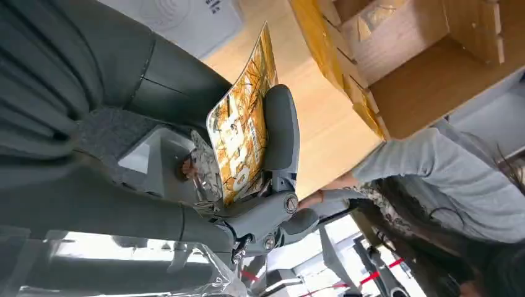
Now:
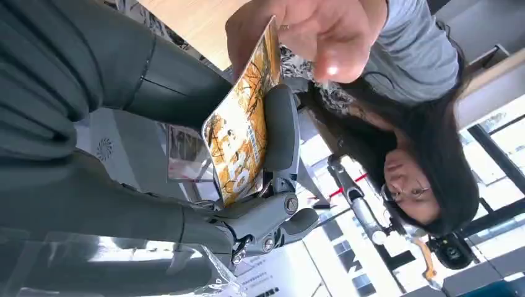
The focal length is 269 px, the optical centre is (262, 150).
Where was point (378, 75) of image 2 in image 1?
[452, 212]
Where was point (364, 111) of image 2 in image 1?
[433, 238]
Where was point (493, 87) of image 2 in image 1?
out of view
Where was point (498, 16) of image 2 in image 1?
out of view
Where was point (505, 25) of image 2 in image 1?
out of view
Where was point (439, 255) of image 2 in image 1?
out of view
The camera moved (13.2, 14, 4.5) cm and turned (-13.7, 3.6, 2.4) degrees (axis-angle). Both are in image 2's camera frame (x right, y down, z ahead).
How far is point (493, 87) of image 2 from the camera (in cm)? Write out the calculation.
In image 1: out of view, so can't triangulate
Depth by eye ≈ 221.0 cm
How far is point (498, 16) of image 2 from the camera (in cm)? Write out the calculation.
In image 1: out of view, so can't triangulate
Depth by eye ≈ 239.7 cm
